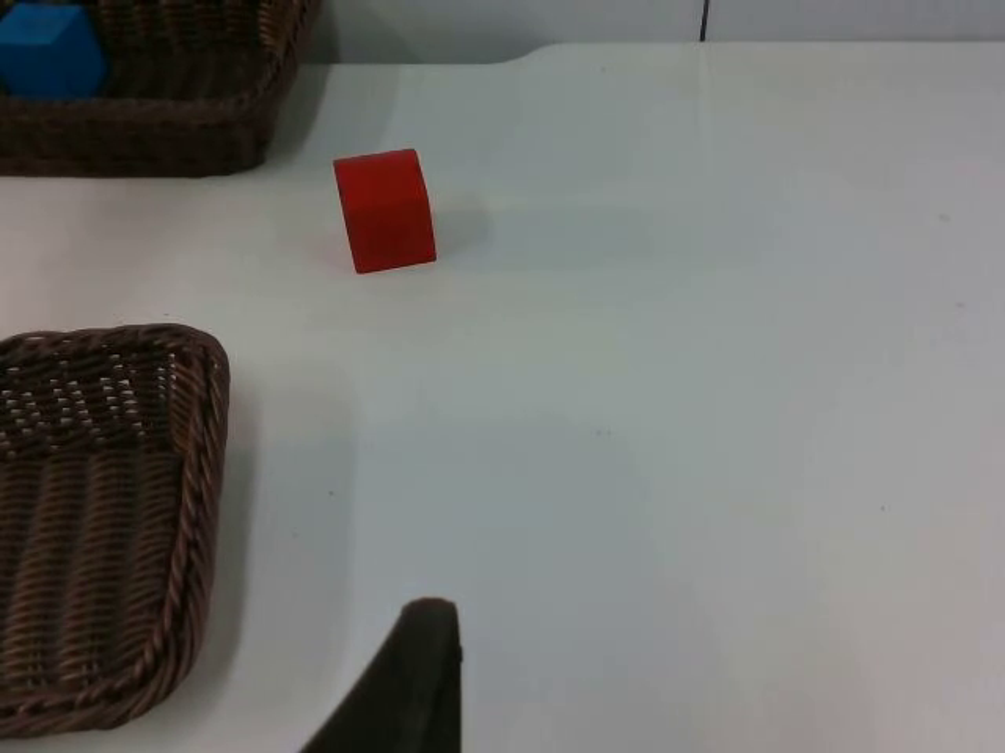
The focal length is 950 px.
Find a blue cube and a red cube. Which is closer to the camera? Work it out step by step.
Blue cube: pixel (51, 50), depth: about 62.1 cm
Red cube: pixel (382, 187), depth: about 53.5 cm
Comparison: 53.5 < 62.1
Closer to the camera: red cube
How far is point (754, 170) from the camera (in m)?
0.61
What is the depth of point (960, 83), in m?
0.67
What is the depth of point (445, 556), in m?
0.44
